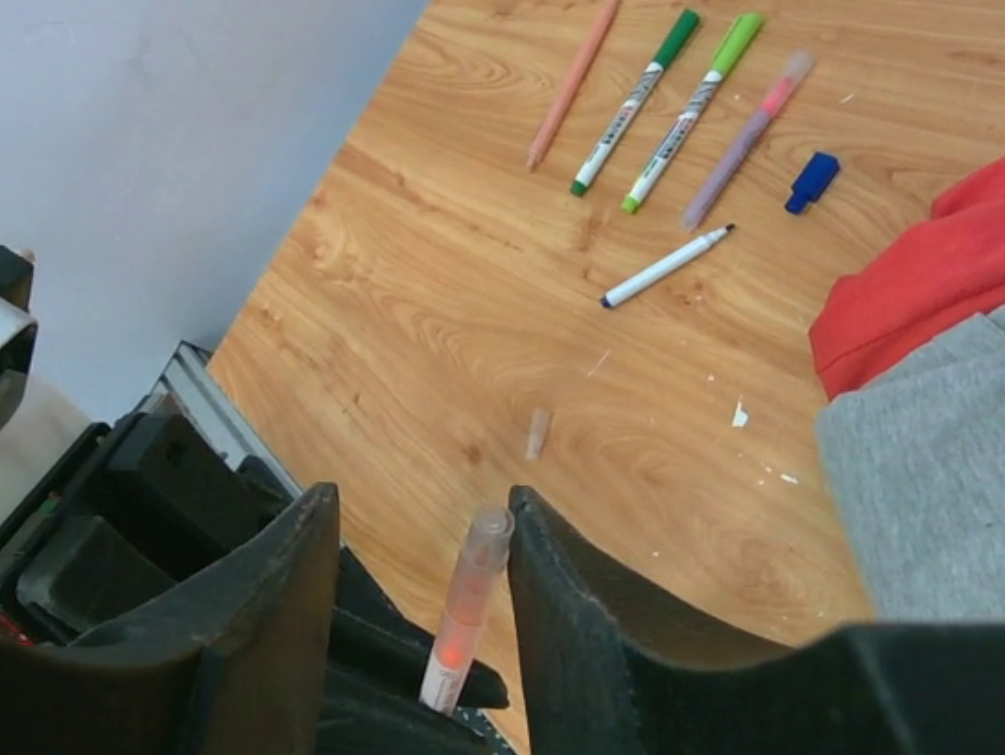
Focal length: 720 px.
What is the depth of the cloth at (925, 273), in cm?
32.8
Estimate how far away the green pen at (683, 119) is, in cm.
43.5
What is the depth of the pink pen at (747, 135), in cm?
40.7
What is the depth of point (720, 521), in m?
0.37
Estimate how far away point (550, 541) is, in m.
0.11
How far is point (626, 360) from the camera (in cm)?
43.6
